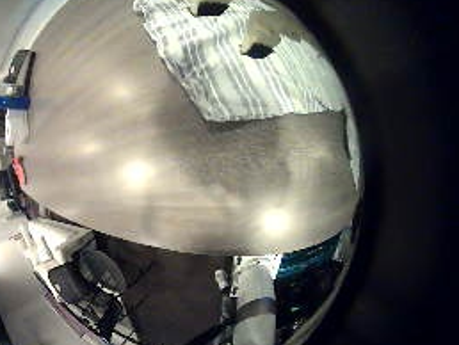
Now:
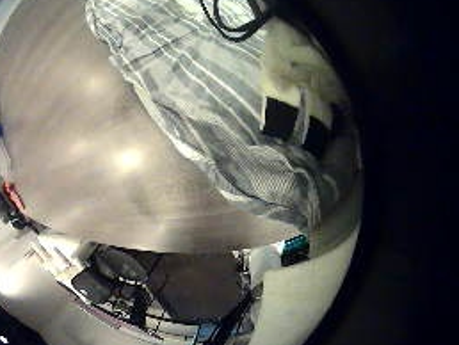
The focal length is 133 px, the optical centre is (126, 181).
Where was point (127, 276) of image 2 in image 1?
[105, 284]
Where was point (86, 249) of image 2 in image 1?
[72, 246]
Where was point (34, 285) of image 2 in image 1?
[10, 269]
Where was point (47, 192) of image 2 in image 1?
[53, 171]
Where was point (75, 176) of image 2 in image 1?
[85, 157]
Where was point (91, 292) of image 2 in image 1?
[64, 289]
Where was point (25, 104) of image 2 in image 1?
[59, 85]
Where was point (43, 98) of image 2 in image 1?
[77, 83]
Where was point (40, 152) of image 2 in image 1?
[59, 130]
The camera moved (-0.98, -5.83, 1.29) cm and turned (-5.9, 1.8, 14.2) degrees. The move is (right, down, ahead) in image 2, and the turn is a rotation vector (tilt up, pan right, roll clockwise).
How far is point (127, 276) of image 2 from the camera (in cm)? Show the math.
Same point in image 1: (105, 284)
Lens distortion: too large to triangulate
Depth ≈ 118.8 cm
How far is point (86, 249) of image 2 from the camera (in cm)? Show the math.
Same point in image 1: (72, 246)
Lens distortion: too large to triangulate
Depth ≈ 129.9 cm
